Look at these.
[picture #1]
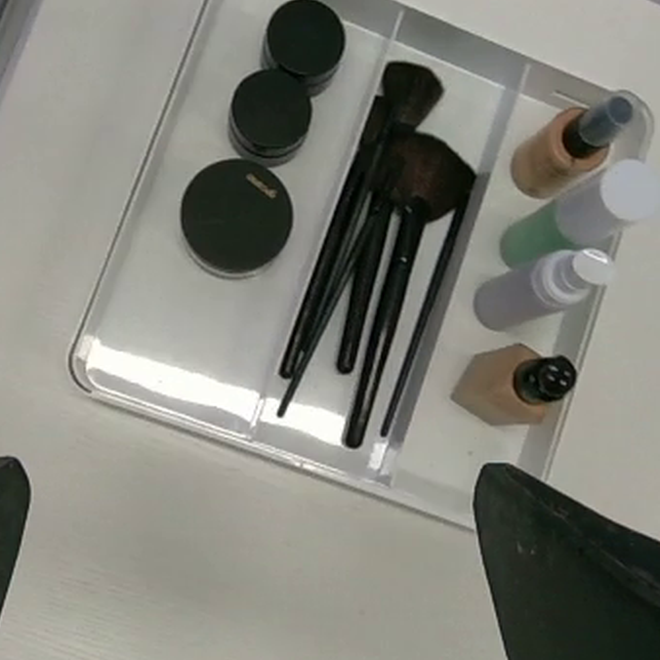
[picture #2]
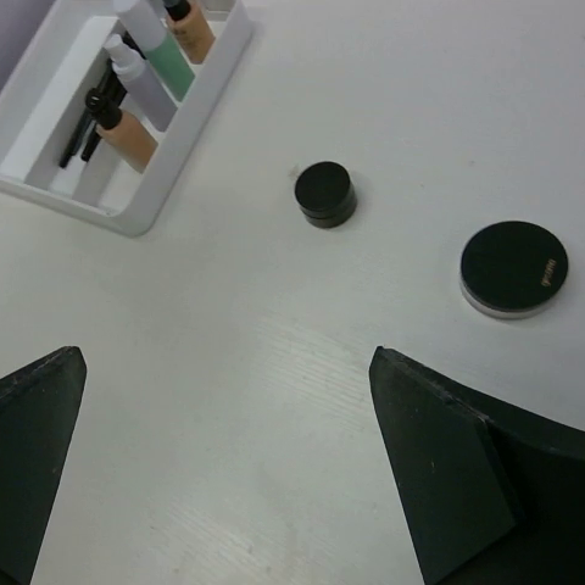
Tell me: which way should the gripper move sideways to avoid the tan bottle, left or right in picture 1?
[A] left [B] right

A

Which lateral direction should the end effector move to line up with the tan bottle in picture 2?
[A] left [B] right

A

